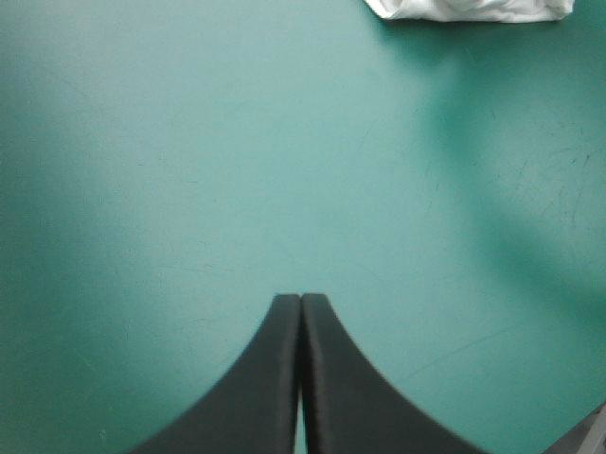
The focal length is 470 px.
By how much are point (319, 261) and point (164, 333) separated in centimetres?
12.9

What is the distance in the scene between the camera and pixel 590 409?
0.359m

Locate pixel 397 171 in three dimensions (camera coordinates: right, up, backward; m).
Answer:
(0.089, 0.029, -0.426)

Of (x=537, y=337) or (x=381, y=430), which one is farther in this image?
(x=537, y=337)

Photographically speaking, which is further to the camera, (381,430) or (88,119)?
(88,119)

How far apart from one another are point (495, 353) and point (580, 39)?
392 mm

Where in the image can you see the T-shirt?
(469,8)

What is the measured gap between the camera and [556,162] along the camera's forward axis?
45.8cm

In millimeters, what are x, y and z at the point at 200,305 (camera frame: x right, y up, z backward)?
(-74, -76, -349)

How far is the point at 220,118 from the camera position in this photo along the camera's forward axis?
41.7cm

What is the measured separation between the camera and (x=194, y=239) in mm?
369

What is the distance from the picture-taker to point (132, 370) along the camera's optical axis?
324 mm

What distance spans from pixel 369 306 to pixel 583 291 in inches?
7.44

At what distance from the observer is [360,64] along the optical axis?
0.475 m

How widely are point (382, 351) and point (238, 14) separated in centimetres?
35.2

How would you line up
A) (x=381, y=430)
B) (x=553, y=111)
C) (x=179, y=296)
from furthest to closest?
(x=553, y=111) → (x=179, y=296) → (x=381, y=430)

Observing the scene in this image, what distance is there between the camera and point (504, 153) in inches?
17.85

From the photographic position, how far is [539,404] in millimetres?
354
